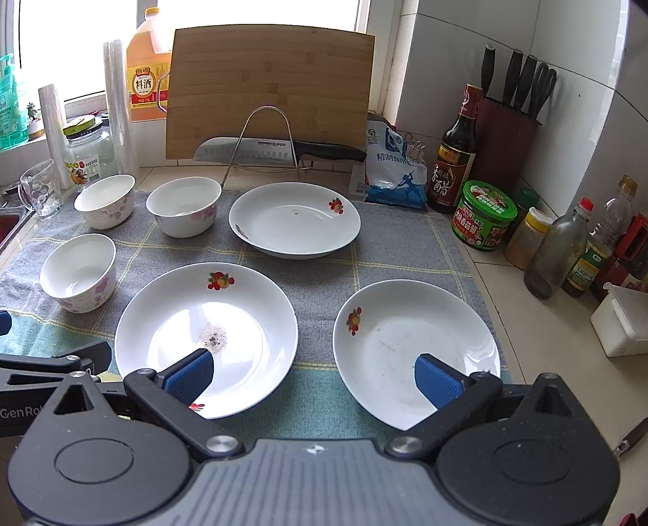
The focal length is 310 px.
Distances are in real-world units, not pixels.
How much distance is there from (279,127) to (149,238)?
0.918 feet

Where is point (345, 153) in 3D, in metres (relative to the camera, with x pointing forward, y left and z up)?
(0.517, -0.037, 0.188)

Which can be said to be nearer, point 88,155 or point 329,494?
point 329,494

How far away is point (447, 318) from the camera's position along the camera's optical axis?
344 millimetres

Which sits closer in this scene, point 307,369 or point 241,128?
point 307,369

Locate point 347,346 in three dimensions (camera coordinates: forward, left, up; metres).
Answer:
(0.301, -0.023, -0.082)

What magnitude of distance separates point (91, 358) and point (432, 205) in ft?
1.86

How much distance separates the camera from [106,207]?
0.37 meters

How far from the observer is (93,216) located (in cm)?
37.4

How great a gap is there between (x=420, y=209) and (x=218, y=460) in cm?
55.2

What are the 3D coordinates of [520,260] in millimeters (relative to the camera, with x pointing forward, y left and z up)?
(459, -335, 8)

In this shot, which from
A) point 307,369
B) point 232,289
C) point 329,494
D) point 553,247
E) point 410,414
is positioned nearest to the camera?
point 329,494

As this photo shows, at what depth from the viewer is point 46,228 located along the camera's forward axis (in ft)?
1.31

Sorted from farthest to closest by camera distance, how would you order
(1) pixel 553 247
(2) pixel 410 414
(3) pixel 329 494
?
(1) pixel 553 247
(2) pixel 410 414
(3) pixel 329 494

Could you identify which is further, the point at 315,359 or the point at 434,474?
the point at 315,359

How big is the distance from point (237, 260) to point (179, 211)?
0.15 metres

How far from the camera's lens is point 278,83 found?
46.9cm

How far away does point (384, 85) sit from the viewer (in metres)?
0.60

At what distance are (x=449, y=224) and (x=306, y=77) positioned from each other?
1.183ft

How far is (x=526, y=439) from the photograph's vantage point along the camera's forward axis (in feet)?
0.16

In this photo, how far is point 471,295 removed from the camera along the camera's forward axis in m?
0.40

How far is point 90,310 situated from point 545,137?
29.56 inches

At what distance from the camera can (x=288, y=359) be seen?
0.880ft
